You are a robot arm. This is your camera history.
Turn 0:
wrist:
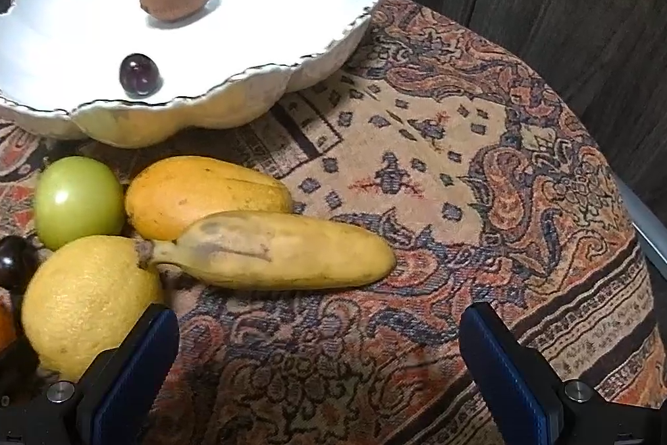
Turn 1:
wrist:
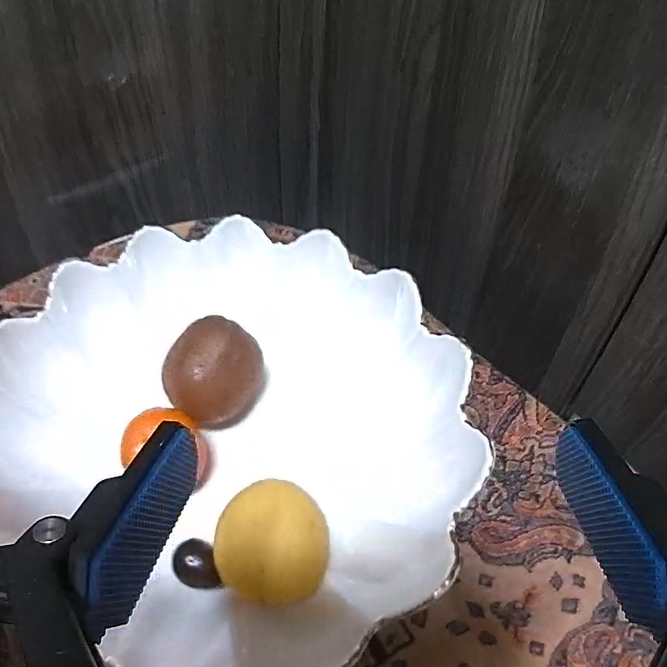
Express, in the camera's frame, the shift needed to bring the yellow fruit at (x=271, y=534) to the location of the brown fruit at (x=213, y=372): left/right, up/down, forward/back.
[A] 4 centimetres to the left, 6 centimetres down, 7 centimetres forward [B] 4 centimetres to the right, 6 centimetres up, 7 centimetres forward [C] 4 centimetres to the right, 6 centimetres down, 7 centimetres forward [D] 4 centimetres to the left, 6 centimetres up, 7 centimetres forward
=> [D] 4 centimetres to the left, 6 centimetres up, 7 centimetres forward
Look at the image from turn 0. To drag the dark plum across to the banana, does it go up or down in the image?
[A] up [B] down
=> [B] down
